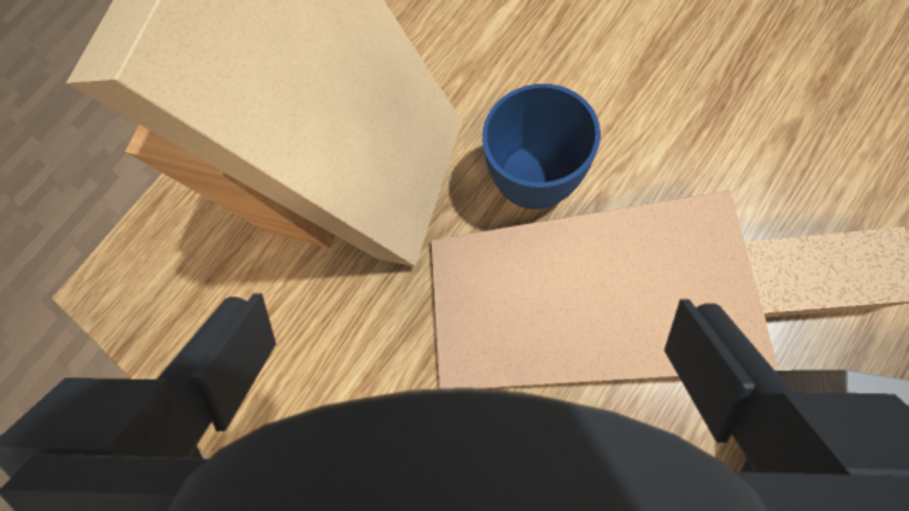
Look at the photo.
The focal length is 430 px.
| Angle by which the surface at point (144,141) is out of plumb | 90 degrees |
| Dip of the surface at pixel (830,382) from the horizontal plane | 90 degrees |
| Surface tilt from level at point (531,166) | 0 degrees |
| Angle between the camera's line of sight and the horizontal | 73 degrees |
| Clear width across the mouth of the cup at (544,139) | 0.062 m |
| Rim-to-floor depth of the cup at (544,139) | 0.055 m |
